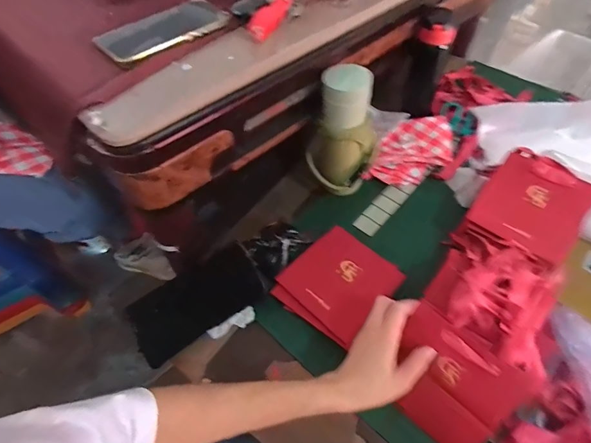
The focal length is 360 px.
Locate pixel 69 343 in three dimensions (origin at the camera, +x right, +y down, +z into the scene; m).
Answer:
(-0.687, 0.373, 1.113)

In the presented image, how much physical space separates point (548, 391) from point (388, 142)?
471 millimetres

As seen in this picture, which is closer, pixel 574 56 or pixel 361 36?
pixel 361 36

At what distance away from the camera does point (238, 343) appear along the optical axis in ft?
1.71

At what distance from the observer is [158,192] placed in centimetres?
44.7

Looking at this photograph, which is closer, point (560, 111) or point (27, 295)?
point (560, 111)

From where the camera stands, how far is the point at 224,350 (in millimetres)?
514

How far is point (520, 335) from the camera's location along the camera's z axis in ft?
1.28

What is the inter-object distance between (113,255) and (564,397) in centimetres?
105.4

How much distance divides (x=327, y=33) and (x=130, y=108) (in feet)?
0.95

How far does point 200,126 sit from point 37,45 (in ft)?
2.19

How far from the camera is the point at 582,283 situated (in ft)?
2.06

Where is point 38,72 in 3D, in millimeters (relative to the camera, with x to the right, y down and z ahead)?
(-639, -369, 909)

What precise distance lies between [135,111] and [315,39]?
26.1 cm

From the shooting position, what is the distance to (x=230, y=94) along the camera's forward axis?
0.44 metres

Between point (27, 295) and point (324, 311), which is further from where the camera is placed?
point (27, 295)

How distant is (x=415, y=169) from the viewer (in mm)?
673

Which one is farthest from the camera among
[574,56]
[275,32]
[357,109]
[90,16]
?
[574,56]

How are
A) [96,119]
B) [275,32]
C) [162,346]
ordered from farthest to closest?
[162,346]
[275,32]
[96,119]

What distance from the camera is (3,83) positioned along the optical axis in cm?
87.7

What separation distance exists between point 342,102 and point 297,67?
8.1cm

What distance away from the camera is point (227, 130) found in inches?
18.14

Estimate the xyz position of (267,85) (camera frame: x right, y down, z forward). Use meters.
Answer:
(-0.036, -0.177, 0.469)
